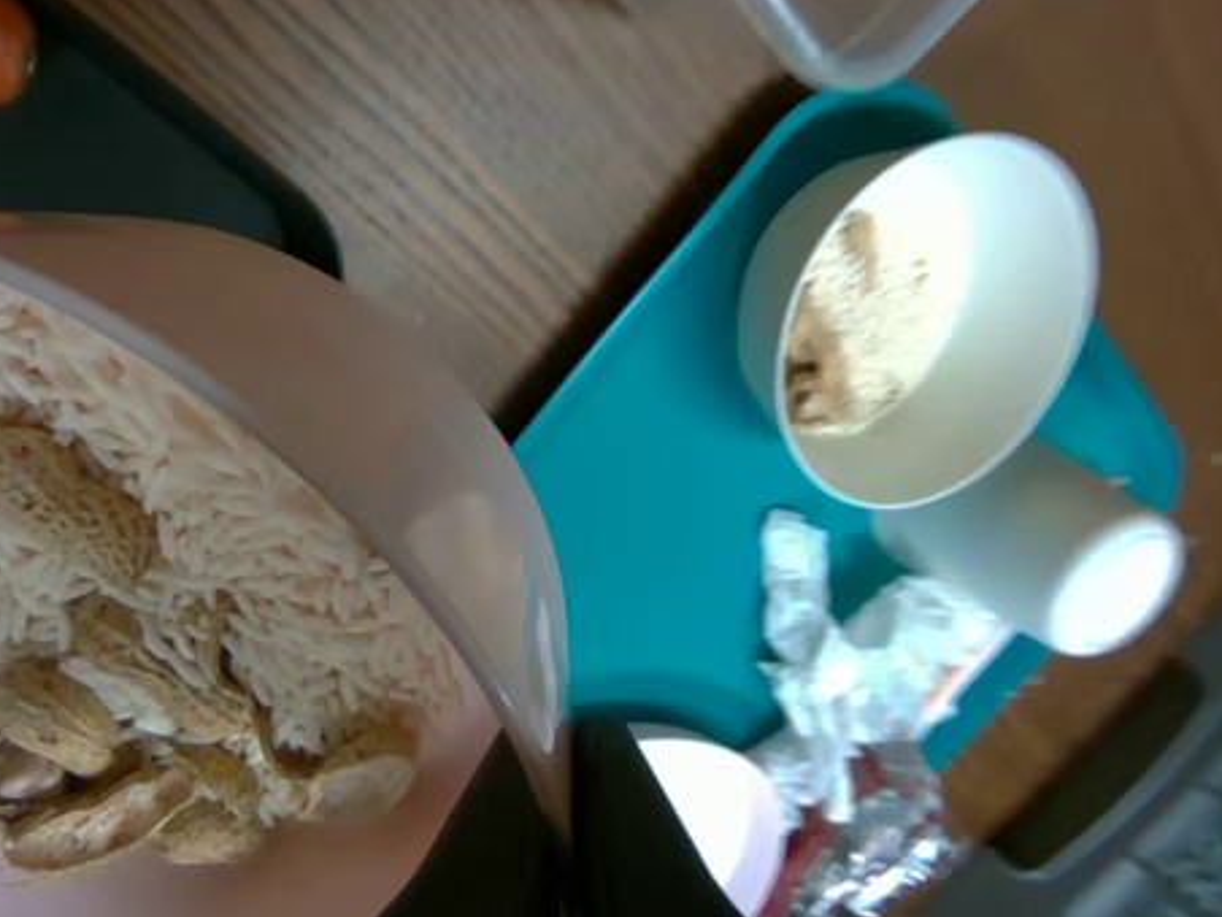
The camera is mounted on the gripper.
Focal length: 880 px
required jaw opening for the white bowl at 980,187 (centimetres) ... 12
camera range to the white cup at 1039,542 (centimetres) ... 30
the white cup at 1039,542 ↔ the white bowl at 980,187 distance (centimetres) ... 12
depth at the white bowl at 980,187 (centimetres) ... 27
